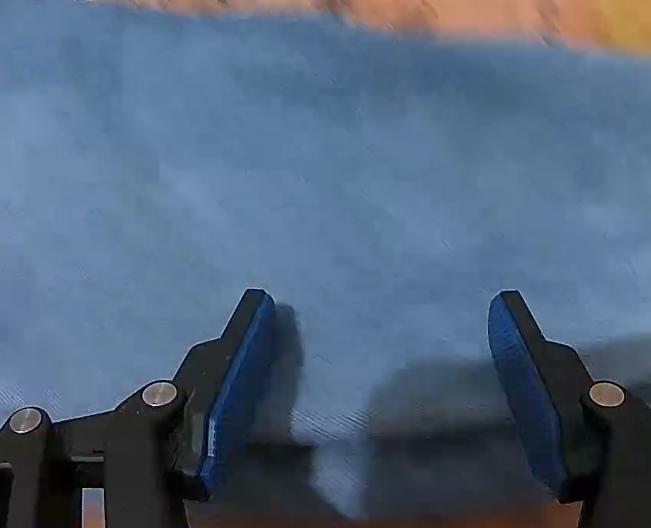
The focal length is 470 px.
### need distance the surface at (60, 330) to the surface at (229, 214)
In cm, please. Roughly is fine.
The distance separating the surface at (60, 330) and the surface at (229, 214) is roughly 7 cm.

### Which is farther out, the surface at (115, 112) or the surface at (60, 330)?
From the camera's viewpoint, the farther of the surface at (115, 112) and the surface at (60, 330) is the surface at (115, 112).

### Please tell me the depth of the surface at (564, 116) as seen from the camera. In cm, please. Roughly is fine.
The depth of the surface at (564, 116) is 14 cm.

